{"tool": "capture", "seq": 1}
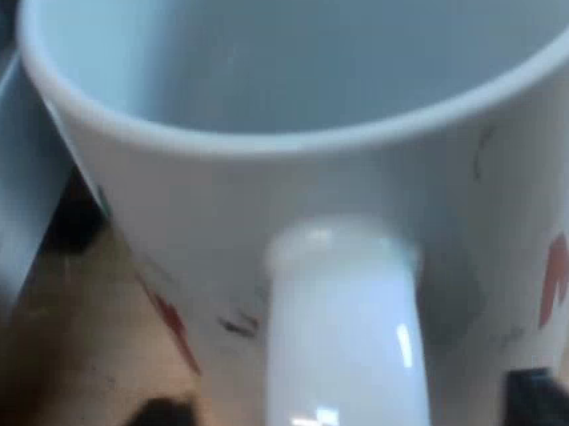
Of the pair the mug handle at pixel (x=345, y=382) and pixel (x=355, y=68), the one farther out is pixel (x=355, y=68).
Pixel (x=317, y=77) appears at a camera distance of 6.7 inches.
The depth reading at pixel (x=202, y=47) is 6.0 inches.
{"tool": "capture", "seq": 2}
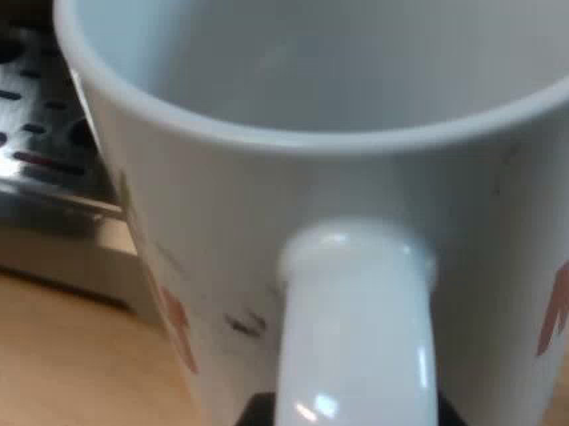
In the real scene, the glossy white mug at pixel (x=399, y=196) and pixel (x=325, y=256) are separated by 0.4 inches, point to point.
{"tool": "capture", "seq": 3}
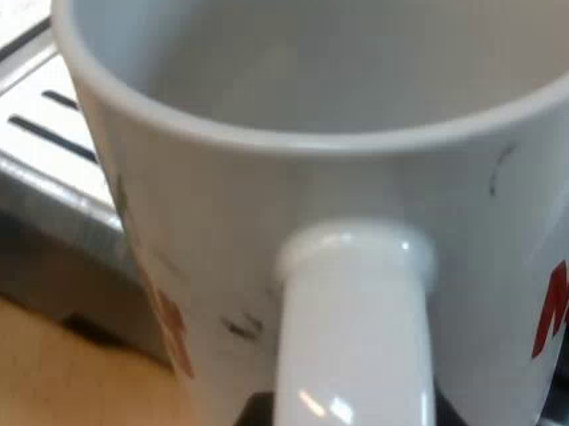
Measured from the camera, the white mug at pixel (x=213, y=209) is 3.9 inches away.
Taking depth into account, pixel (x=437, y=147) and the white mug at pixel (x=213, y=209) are 1.1 inches apart.
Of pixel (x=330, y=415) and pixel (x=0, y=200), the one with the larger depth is pixel (x=0, y=200).
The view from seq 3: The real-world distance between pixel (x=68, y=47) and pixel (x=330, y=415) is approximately 2.4 inches.
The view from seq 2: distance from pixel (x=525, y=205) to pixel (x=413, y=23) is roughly 2.6 inches
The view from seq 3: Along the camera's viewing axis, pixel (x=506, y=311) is 4.5 inches out.
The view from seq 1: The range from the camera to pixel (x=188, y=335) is 4.9 inches.
